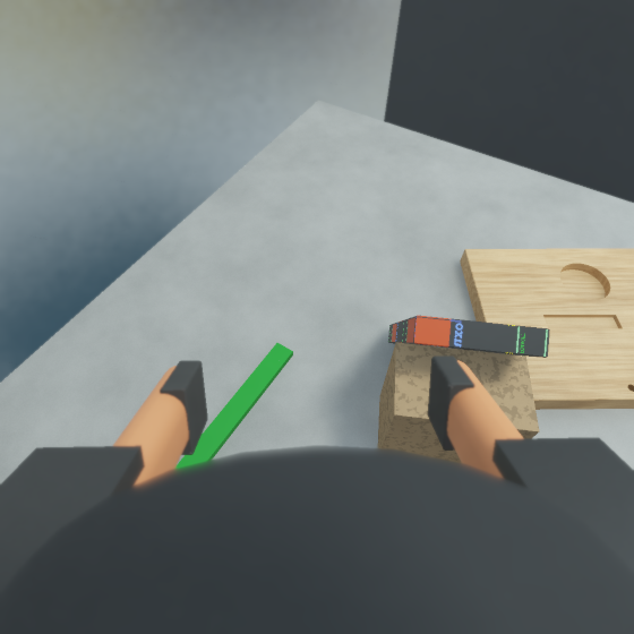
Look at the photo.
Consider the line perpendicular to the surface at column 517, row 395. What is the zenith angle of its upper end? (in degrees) About 0 degrees
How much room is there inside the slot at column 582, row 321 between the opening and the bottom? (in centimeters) About 0.3 cm
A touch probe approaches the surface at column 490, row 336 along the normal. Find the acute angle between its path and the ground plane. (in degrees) About 58 degrees
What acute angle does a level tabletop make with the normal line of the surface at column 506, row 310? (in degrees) About 90 degrees
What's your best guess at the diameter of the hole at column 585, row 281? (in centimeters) About 3.5 cm
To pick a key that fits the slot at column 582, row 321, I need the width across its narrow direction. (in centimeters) About 1.2 cm
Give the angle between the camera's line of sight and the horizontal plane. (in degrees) About 55 degrees
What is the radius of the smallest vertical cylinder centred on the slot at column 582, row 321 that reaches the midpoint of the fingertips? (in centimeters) About 21.3 cm
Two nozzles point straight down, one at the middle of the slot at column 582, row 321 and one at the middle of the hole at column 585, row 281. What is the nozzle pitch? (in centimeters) About 3.9 cm
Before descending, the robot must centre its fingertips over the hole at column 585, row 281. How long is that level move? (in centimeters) About 24.6 cm
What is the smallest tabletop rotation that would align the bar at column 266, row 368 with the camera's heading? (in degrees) About 32 degrees
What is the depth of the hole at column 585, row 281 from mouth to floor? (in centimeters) About 0.7 cm
